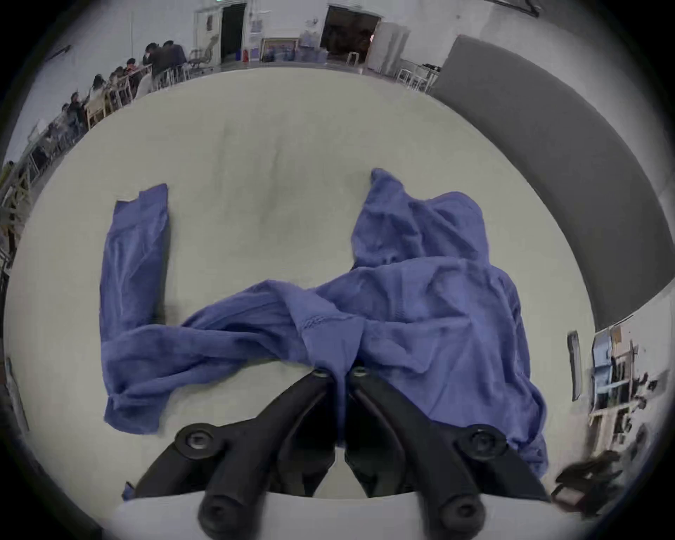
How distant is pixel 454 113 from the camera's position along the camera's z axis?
2.221 feet

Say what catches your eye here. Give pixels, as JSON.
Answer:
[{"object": "sleeve", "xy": [136, 255]}, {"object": "blue long-sleeved shirt", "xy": [419, 311]}]
